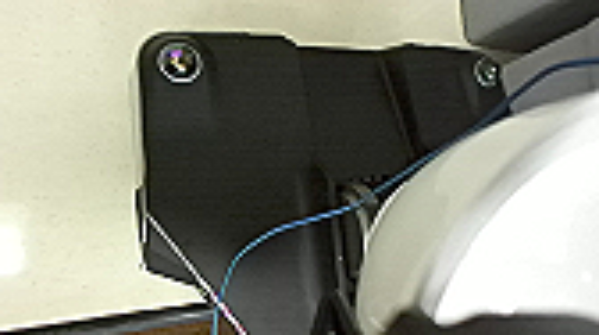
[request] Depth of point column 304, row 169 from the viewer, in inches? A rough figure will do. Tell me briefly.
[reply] Point column 304, row 169 sits 17 inches from the camera.
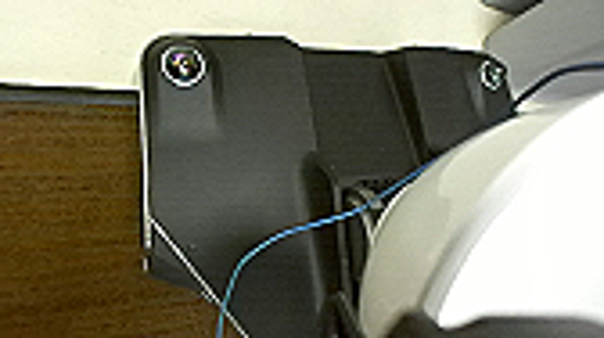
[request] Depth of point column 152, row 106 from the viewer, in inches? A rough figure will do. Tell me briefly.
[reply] Point column 152, row 106 sits 16 inches from the camera.
